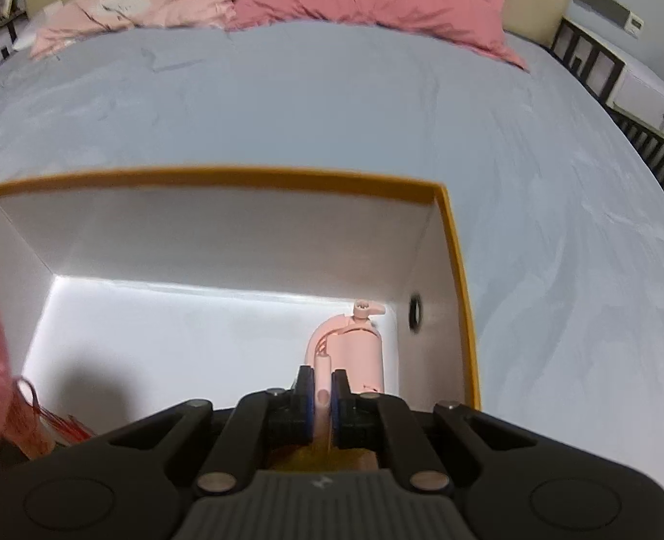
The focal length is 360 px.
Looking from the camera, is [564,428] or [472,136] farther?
[472,136]

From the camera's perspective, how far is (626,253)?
0.33 meters

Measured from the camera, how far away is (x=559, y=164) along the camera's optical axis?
1.337ft

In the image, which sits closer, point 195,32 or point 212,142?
point 212,142

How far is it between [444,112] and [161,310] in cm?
41.2

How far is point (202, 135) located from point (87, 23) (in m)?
0.73

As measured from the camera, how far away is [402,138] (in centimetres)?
38.5

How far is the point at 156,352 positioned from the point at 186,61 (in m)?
0.49

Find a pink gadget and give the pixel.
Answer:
(355, 347)

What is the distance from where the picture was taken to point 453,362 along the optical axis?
0.13 metres

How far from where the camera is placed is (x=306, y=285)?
235 millimetres

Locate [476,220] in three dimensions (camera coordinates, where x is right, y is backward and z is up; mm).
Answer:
(135, -320, 47)

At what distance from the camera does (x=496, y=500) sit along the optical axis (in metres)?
0.05

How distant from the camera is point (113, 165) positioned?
1.085ft

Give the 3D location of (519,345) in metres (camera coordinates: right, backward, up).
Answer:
(0.144, -0.249, -0.056)

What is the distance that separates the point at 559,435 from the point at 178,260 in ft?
0.96

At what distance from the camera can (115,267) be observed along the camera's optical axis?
22.9cm

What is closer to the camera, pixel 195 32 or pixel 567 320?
pixel 567 320
